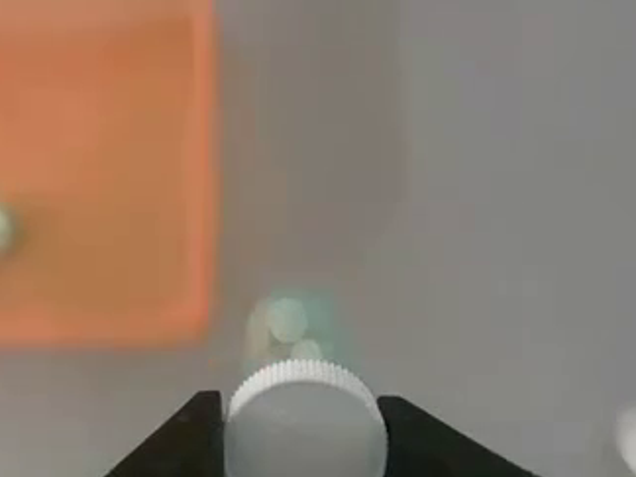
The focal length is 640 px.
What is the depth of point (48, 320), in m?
0.294
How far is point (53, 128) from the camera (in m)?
0.313
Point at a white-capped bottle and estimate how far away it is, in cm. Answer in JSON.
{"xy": [299, 434], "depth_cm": 9.3}
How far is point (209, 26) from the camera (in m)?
0.302
